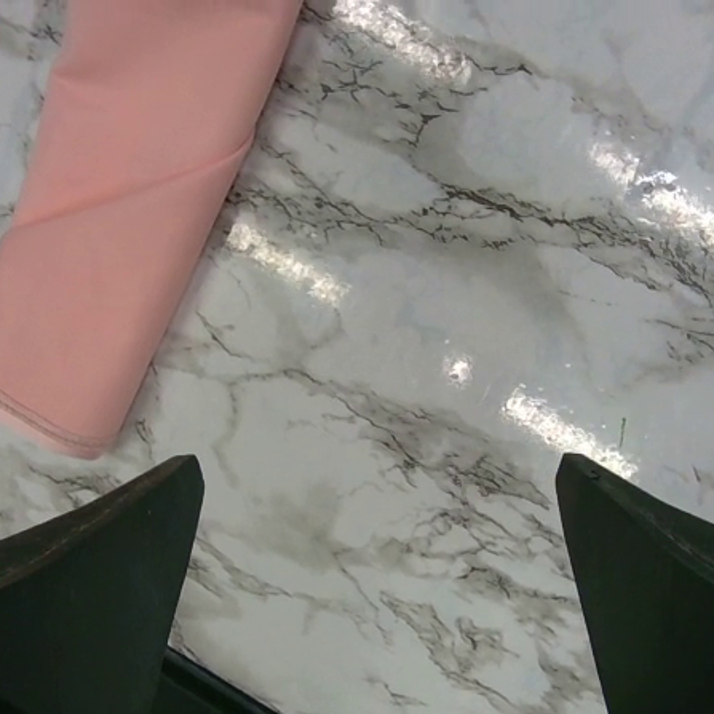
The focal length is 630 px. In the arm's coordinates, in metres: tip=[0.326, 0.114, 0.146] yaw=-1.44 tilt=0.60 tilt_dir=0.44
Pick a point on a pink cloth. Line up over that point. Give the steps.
Pink cloth: at (158, 88)
Spot straight below the gripper: (448, 342)
Gap right in the image ≈ -0.110 m
Gap up in the image ≈ 0.102 m
Image right, in the arm's axes = (cos(yaw), sin(yaw)) = (cos(-1.44), sin(-1.44)) = (0.130, -0.991)
Image up, in the arm's axes = (-sin(yaw), cos(yaw)) = (0.991, 0.130)
Move = gap right × image right + gap up × image up = -0.110 × (0.130, -0.991) + 0.102 × (0.991, 0.130) = (0.087, 0.122) m
Target = tip + move = (0.326, 0.114) + (0.087, 0.122) = (0.413, 0.236) m
Length of the move = √(0.087² + 0.122²) = 0.150 m
Lined up before moving (within 0.02 m)? 0.150 ≥ 0.02, so no
